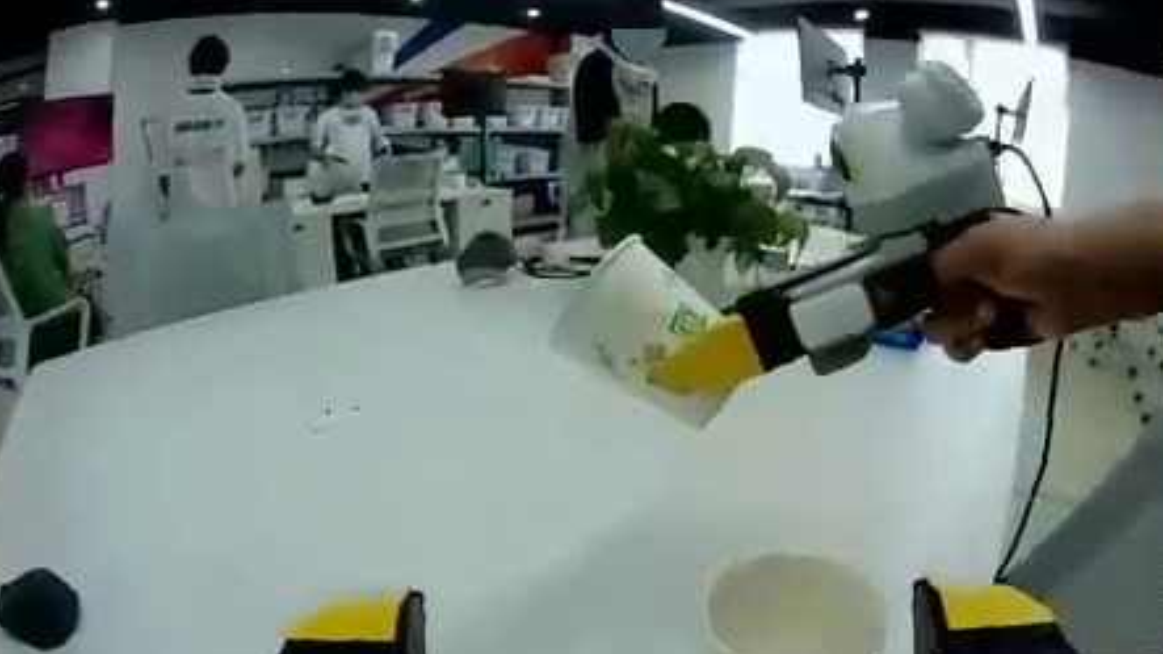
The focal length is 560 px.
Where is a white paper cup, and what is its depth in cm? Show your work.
Position in the image: (634, 313)
Opposite edges: (626, 386), (684, 284)
Apparent span = sqrt((684 - 626)^2 + (386 - 284)^2) = 117 px
Real span ≈ 5.5 cm
Distance from the camera = focal length * real span / apparent span = 560 * 5.5 / 117 = 26.3 cm
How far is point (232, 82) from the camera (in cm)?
333.0
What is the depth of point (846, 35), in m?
5.183
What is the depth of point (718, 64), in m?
5.848
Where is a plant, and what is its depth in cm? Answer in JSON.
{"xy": [686, 195], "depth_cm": 82.9}
